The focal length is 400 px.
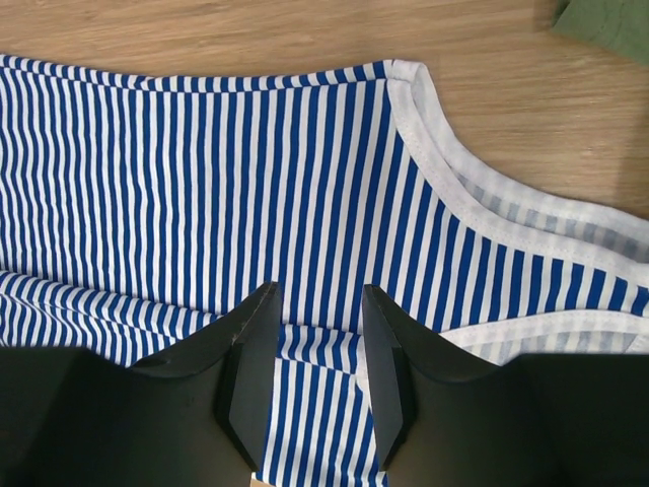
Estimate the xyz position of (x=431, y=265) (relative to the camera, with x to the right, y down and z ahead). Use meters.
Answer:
(0.058, 0.012, 0.219)

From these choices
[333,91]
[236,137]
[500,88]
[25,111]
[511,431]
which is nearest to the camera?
[511,431]

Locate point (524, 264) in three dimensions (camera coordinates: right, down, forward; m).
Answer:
(0.103, 0.011, 0.205)

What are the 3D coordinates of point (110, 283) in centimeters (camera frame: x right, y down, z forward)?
(-15.8, 3.0, 28.8)

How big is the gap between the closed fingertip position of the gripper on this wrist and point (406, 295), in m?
0.092

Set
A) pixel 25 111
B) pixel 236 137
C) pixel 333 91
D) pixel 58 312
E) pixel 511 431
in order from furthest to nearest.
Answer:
pixel 58 312 → pixel 25 111 → pixel 236 137 → pixel 333 91 → pixel 511 431

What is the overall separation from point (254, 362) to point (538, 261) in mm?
167

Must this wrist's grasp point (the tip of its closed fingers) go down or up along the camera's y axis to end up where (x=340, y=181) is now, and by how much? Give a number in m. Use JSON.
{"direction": "up", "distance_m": 0.053}

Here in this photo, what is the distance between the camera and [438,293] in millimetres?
222

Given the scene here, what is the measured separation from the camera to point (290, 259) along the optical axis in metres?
0.242

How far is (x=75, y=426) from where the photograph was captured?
3.5cm

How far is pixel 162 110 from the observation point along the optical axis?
0.791ft

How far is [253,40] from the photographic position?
0.217 m

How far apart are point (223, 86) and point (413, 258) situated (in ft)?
0.478

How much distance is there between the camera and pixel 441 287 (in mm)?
220

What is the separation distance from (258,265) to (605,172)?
0.630 ft

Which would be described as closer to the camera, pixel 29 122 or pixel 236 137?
pixel 236 137

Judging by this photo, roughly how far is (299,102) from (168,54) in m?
0.087

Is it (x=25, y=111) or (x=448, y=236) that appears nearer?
(x=448, y=236)

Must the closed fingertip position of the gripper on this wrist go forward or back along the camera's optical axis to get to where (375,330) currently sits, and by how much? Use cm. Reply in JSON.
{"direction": "back", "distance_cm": 4.3}

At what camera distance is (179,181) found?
0.250m

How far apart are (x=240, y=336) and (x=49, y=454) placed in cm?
5.8

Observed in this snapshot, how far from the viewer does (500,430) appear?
4.0cm

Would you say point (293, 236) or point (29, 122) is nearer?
point (293, 236)

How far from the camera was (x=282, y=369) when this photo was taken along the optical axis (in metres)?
0.257

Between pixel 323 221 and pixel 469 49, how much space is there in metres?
0.114

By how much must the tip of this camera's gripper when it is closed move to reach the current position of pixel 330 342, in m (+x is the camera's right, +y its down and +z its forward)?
(0.005, 0.042, 0.089)
